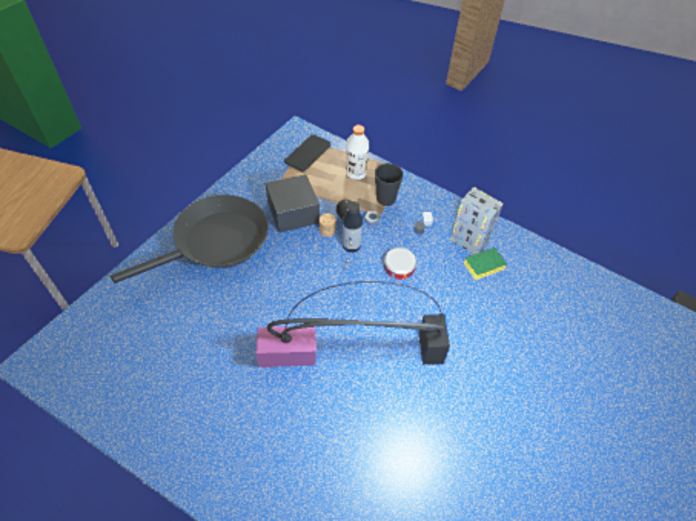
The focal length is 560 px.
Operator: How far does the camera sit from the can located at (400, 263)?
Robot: Approximately 4.8 ft
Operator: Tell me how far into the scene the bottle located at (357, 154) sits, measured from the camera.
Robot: Approximately 5.2 ft
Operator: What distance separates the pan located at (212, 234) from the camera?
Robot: Approximately 5.0 ft
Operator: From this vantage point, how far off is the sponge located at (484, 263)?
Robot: Approximately 4.8 ft
